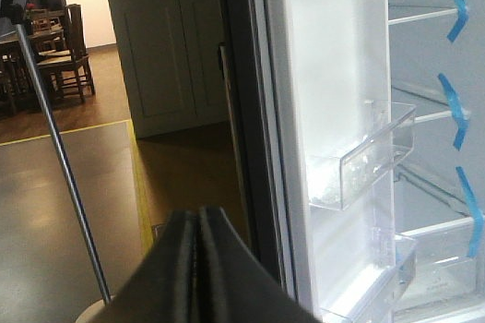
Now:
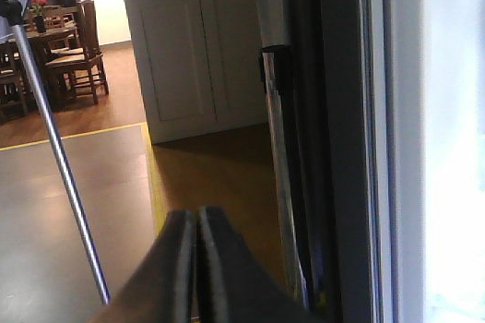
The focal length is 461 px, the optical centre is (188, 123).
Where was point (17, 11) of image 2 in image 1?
[19, 13]
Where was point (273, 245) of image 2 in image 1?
[243, 221]
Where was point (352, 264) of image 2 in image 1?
[259, 180]
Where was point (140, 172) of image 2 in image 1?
[125, 163]
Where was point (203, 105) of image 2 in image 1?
[183, 102]
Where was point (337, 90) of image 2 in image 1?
[243, 62]
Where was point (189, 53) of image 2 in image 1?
[170, 53]
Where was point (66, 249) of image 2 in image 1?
[57, 230]
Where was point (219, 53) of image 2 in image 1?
[198, 53]
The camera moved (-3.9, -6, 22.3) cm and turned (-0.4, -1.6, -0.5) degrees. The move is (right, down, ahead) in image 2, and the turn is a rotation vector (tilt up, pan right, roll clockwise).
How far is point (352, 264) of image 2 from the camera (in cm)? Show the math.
Match in image 1: (259, 180)
Lens distortion: small
Without the rotation = (259, 180) rotated by (0.4, 1.6, 0.5) degrees = (272, 178)
Disparity in y = 178 - 264 = -86 px
Pixels from centre = 178 - 123 = 55 px
Depth = (focal length · move down - pixels from centre · move ahead) / disparity = (461 · (-6) - 55 · 22.3) / (-86) = (-2766 - 1226.5) / (-86) = -3992.5 / (-86) = 46.4 cm
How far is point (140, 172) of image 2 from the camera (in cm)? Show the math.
Match in image 1: (125, 163)
Lens distortion: small
Without the rotation = (125, 163) rotated by (0.4, 1.6, 0.5) degrees = (138, 159)
Disparity in y = 159 - 172 = -13 px
Pixels from centre = 159 - 123 = 36 px
Depth = (focal length · move down - pixels from centre · move ahead) / disparity = (461 · (-6) - 36 · 22.3) / (-13) = (-2766 - 802.8) / (-13) = -3568.8 / (-13) = 274.5 cm
